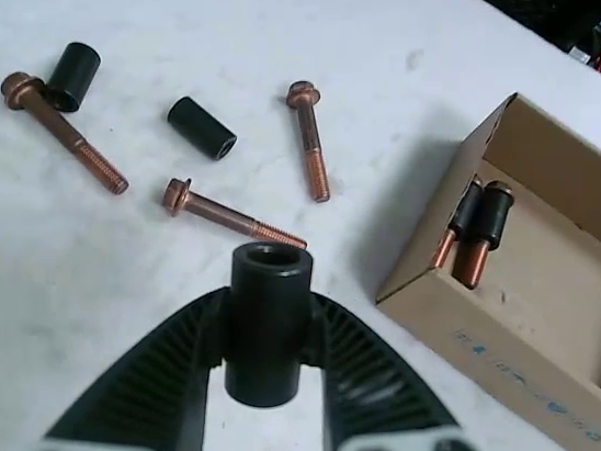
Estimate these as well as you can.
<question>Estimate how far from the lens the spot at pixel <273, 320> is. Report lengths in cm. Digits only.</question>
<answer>12</answer>
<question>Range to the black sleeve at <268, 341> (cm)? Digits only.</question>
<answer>12</answer>
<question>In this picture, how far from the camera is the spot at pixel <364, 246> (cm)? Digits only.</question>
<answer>26</answer>
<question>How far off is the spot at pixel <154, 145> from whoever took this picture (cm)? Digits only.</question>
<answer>25</answer>
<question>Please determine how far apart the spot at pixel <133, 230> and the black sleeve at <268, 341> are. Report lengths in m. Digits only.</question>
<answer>0.13</answer>
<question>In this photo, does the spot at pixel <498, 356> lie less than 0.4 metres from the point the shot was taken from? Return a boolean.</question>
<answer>True</answer>
